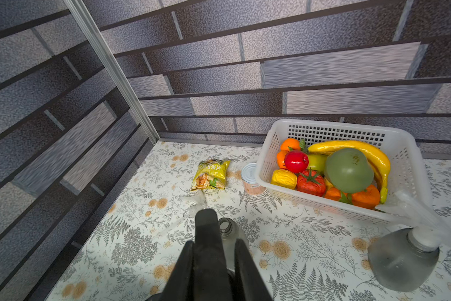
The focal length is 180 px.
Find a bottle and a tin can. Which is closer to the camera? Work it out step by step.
Bottle: at (403, 254), depth ≈ 29.7 cm
Tin can: at (248, 169), depth ≈ 56.5 cm
Depths: 29.7 < 56.5
Closer: bottle
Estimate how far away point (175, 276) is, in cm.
7.1
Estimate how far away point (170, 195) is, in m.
0.654
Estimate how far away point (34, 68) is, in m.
0.503
